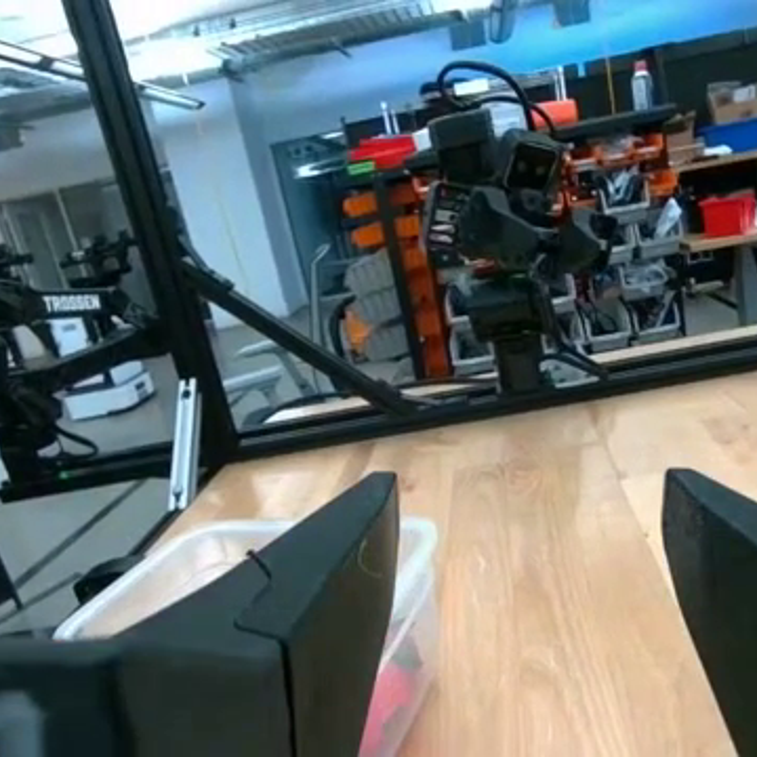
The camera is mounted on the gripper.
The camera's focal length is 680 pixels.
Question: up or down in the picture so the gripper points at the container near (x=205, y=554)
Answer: Down

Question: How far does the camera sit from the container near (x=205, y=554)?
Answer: About 40.2 centimeters

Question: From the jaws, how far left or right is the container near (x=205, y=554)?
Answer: Left by 16.4 centimeters

